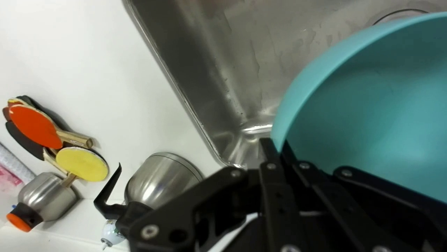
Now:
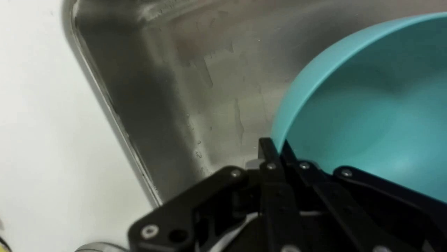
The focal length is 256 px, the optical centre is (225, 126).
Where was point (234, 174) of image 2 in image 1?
on the gripper
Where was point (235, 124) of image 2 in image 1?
[252, 62]
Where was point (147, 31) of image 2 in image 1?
out of view
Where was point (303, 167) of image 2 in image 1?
on the gripper
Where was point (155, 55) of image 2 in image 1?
[183, 9]
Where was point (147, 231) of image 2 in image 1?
on the gripper
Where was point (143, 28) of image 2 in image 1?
out of view
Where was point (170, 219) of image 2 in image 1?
on the gripper
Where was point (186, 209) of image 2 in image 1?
on the gripper
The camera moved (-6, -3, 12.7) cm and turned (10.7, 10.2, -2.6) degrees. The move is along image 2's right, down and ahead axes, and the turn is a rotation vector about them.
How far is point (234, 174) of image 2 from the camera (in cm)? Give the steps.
In image 1: it moves with the camera, so can't triangulate
Depth by eye ≈ 11.8 cm
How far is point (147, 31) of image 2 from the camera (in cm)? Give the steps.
In image 1: out of view, so can't triangulate
Depth by eye ≈ 40.7 cm
